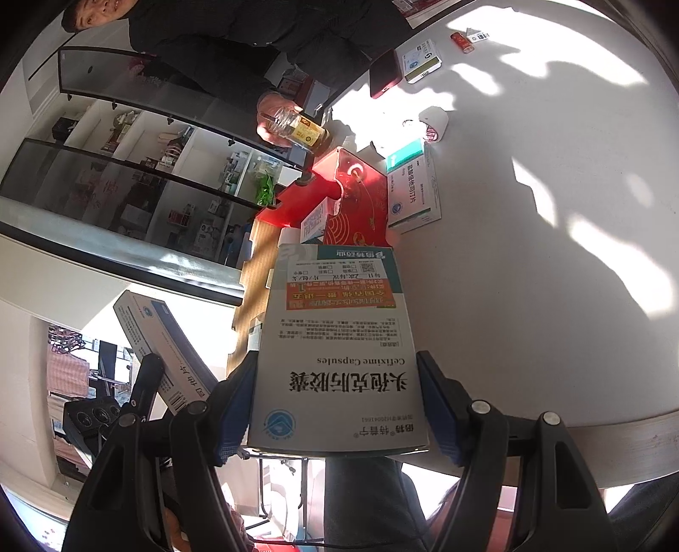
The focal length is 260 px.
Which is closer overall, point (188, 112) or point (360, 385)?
point (360, 385)

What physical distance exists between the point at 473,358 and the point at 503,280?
64mm

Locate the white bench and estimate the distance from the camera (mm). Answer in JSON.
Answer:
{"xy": [552, 255], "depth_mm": 141}

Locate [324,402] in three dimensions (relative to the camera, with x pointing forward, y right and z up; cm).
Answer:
(9.4, -0.6, -4.5)

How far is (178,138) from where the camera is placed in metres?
1.255

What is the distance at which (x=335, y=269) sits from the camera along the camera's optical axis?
0.143 metres

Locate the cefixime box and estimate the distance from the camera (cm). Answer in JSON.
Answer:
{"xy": [335, 361], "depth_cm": 10.6}

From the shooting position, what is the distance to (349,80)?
51.1cm

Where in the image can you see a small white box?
[420, 60]

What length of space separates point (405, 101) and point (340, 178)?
0.214 m

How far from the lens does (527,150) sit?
164mm

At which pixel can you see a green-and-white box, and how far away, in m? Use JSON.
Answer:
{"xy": [414, 191], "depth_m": 0.248}

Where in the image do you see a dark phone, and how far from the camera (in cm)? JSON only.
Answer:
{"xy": [384, 74], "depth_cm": 36.6}

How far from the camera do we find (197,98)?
1431 mm

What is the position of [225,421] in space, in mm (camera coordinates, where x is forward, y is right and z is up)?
(70, -36, -43)

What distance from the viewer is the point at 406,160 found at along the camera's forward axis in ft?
0.879

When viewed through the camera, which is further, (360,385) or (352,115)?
(352,115)

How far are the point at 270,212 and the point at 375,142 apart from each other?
0.199 metres

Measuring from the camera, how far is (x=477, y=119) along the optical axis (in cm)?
21.0

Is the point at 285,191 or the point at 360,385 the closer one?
the point at 360,385

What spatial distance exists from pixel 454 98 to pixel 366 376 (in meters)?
0.333

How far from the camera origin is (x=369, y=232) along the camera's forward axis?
0.258 metres
